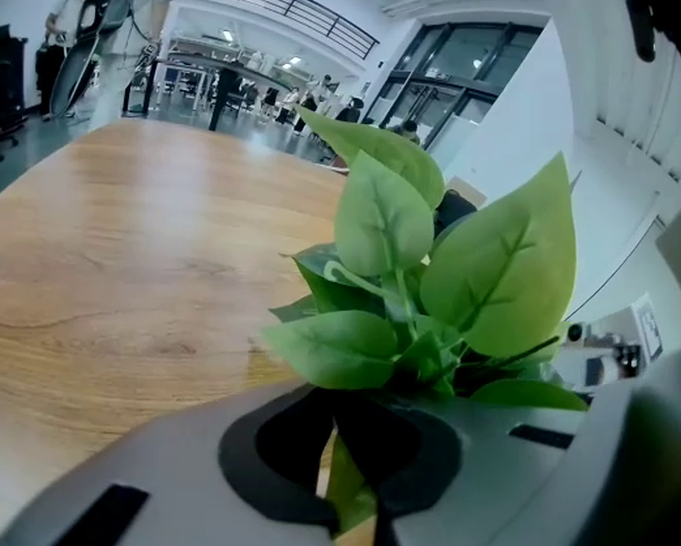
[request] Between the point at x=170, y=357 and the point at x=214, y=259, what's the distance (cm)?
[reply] 13.2 centimetres.
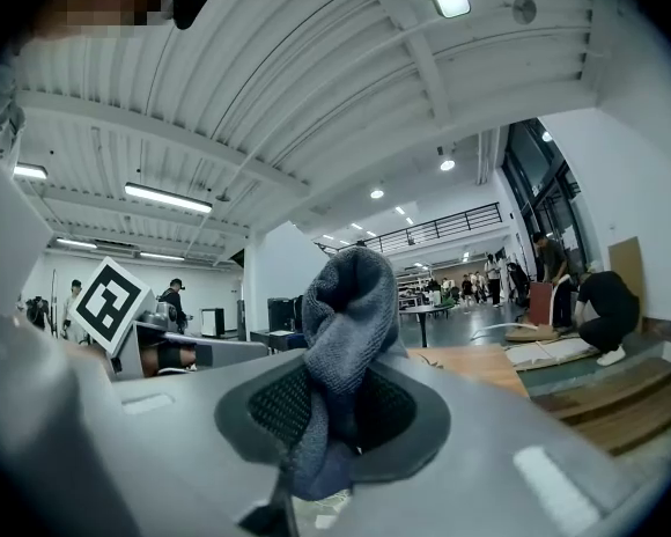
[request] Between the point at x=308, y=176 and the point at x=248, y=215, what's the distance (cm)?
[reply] 160.8 centimetres.
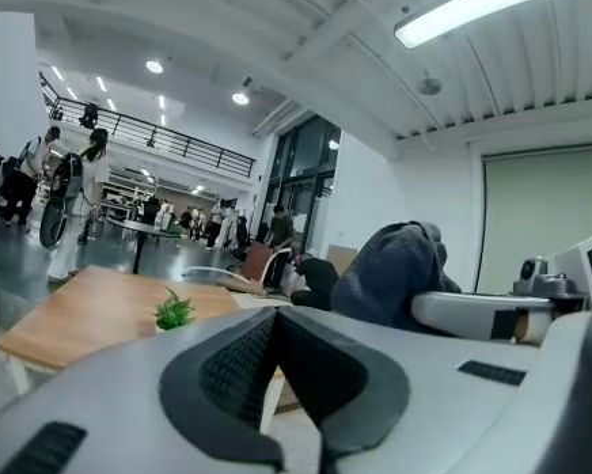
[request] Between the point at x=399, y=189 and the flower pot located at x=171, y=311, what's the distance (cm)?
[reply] 300.0 centimetres.
